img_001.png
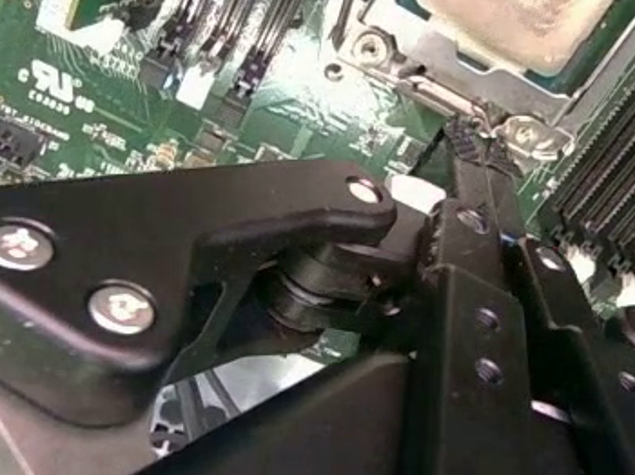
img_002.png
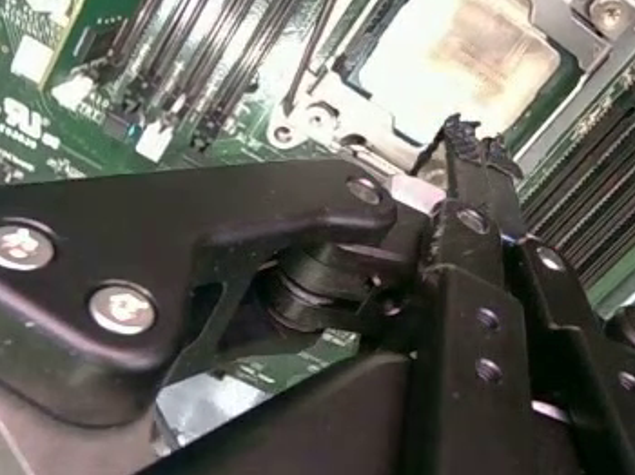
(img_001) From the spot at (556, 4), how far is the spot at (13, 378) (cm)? 14.5 cm
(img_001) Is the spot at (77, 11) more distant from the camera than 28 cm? nope
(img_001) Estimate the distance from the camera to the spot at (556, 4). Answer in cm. 16.6 cm
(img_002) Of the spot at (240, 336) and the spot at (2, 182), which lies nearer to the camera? the spot at (240, 336)
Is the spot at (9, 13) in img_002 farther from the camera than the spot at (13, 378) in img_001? yep
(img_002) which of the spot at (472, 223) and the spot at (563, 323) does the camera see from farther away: the spot at (472, 223)
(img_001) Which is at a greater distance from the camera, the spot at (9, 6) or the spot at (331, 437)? the spot at (9, 6)
